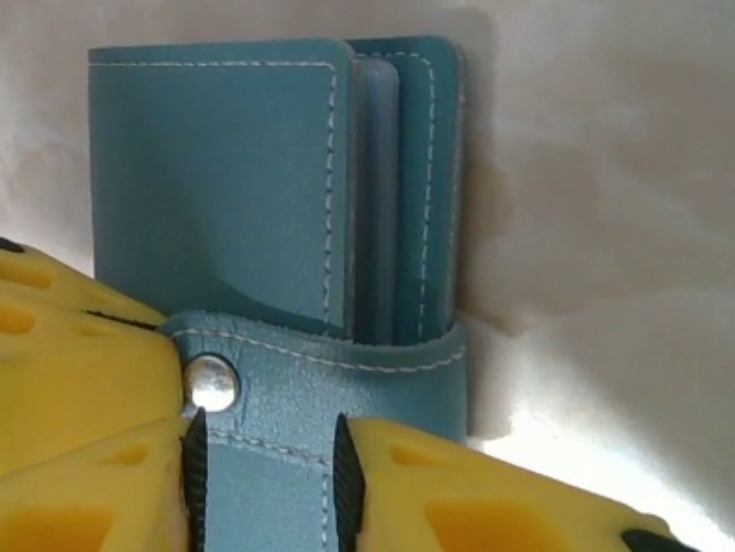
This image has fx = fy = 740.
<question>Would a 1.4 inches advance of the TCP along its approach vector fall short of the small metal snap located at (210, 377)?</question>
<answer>nope</answer>
